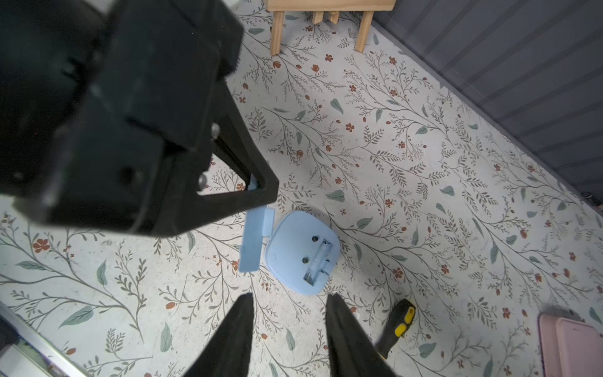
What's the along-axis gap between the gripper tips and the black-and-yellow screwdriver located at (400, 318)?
132 mm.
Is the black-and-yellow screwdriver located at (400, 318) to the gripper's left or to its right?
Right.
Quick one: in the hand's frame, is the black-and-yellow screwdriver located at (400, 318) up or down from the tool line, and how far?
Down by 212 mm.
